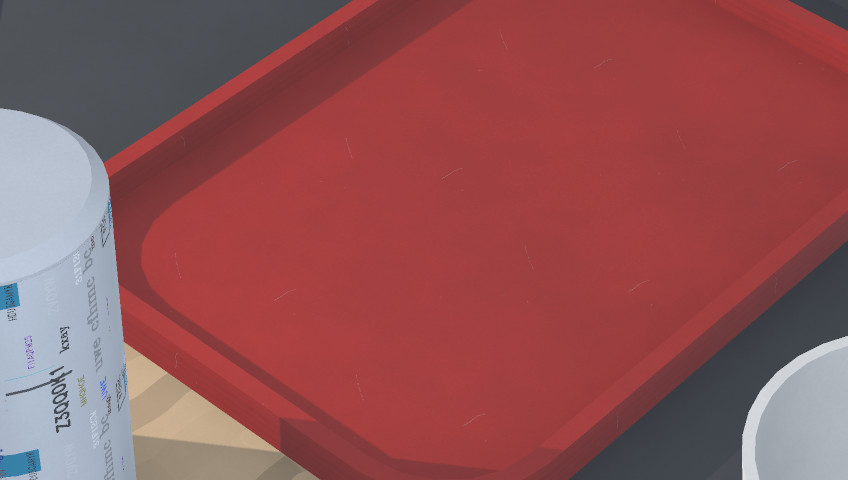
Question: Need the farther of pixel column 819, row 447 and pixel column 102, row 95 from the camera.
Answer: pixel column 102, row 95

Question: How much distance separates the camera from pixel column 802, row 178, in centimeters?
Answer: 82.7

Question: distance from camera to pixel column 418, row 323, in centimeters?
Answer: 77.6

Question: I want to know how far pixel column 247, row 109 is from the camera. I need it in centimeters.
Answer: 84.5

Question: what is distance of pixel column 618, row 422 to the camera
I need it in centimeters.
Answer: 74.3

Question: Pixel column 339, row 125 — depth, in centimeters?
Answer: 84.3

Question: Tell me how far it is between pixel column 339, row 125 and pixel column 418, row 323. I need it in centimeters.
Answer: 9.5

